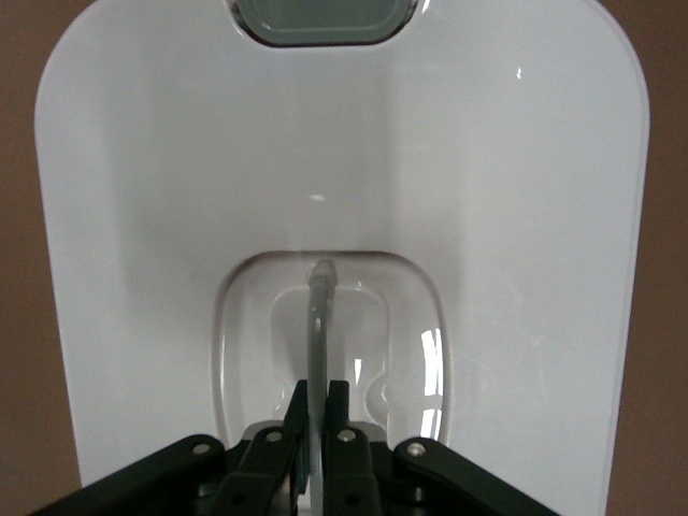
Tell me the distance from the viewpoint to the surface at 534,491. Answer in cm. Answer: 20.1
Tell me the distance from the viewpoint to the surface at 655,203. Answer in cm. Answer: 17.2
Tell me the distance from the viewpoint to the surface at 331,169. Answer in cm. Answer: 16.3
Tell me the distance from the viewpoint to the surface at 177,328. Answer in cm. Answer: 18.3
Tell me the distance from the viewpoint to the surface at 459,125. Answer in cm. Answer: 15.3
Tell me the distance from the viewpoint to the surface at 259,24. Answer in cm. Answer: 16.5
